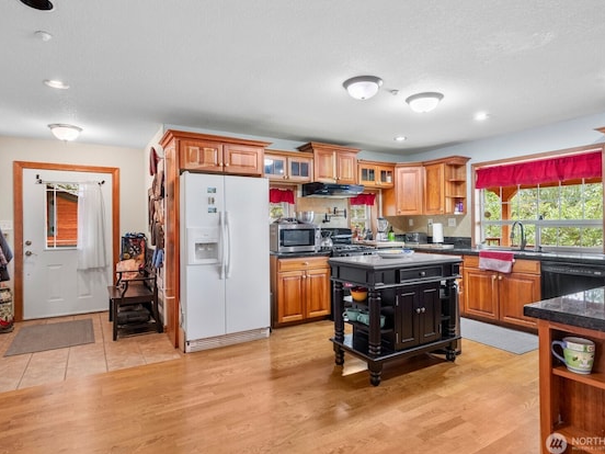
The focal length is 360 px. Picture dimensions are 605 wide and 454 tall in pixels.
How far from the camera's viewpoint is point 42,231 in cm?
497

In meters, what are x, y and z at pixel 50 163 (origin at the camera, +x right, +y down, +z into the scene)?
(-3.52, -0.88, 5.00)

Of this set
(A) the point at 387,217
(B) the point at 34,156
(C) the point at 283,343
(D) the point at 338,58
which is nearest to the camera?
(D) the point at 338,58

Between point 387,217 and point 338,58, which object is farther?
point 387,217

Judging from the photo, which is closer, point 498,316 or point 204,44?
point 204,44

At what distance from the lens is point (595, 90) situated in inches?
132

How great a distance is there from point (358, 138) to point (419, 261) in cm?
265

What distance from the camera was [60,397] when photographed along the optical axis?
2.66 meters

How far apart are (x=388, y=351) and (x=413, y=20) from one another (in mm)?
2398

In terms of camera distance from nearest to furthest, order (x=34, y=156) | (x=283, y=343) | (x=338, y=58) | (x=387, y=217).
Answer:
(x=338, y=58)
(x=283, y=343)
(x=34, y=156)
(x=387, y=217)

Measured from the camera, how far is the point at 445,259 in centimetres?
327

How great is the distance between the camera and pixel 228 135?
4688 millimetres

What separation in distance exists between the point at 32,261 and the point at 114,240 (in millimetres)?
1043

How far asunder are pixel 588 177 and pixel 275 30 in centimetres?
409

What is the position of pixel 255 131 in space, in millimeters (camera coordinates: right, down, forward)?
(-604, -1240, 4668)

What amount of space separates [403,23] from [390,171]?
3913 mm

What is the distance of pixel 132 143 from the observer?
205 inches

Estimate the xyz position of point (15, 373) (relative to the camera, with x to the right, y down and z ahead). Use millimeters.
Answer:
(-2474, 1262, 3087)

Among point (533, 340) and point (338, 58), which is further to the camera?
point (533, 340)

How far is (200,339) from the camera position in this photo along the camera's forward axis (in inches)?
144

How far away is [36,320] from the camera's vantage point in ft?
15.8

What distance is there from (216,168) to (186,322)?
1.64 m

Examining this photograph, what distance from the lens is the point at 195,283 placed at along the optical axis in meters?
3.65
